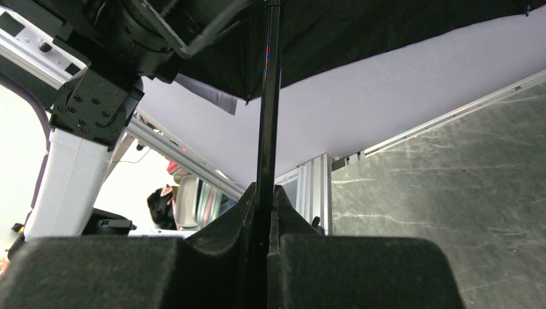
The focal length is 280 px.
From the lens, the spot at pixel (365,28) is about 0.466 meters away.
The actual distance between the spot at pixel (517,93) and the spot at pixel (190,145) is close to 0.698 meters.
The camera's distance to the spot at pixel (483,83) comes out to 0.512 meters.
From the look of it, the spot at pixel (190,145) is 0.745 meters from the camera.
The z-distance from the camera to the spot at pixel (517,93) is 0.457 meters.
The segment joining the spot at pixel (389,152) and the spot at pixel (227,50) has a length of 0.374 meters.
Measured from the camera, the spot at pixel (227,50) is 0.497 meters away.
